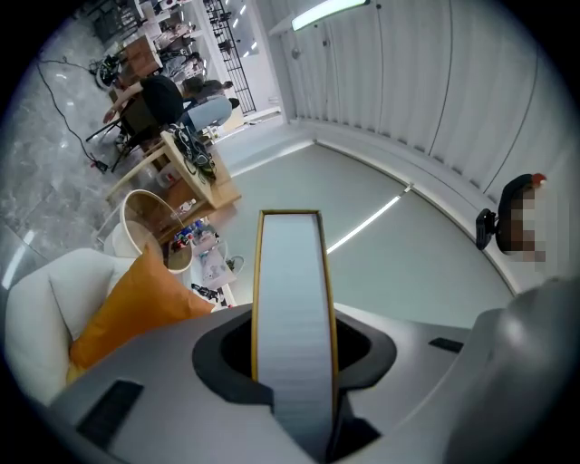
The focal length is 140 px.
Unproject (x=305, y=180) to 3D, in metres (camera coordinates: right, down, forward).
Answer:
(0.166, -0.607, 1.548)

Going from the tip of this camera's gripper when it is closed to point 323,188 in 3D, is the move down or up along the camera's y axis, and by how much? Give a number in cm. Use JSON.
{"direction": "up", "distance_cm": 52.0}

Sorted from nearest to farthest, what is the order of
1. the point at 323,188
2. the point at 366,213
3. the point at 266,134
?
the point at 366,213, the point at 323,188, the point at 266,134

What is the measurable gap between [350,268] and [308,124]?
256.2 centimetres

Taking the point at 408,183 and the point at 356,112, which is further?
the point at 356,112

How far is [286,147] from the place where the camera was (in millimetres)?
2000

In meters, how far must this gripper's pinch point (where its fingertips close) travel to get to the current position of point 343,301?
0.846

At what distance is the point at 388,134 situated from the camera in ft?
4.274

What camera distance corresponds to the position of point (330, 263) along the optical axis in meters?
0.953

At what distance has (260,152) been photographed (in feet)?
6.122

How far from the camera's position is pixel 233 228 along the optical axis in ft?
4.362

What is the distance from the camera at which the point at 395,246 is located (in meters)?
0.912

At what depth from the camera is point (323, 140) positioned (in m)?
1.979

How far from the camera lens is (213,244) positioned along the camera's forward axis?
1042 millimetres

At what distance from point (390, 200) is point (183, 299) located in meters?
1.660

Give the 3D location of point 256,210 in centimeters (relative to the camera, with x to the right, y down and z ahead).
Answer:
(-37.5, -22.9, 140.8)

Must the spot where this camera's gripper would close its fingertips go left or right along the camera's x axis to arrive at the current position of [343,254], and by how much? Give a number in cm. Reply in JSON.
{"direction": "right", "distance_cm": 37.7}

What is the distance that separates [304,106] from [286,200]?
234.8 cm

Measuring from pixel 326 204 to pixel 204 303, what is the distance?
3.957 ft

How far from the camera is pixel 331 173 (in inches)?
60.98

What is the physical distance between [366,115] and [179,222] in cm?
246.4

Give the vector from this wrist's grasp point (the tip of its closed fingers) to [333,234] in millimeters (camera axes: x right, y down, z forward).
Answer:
(327, -39, 978)

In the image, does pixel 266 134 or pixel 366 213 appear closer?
pixel 366 213

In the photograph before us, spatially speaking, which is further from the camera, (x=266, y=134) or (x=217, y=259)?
(x=266, y=134)

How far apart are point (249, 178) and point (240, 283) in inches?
54.97

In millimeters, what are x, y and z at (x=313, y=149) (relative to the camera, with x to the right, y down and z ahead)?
(347, -1356, 2019)

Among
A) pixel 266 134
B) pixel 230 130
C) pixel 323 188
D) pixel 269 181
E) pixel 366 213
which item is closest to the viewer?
pixel 366 213
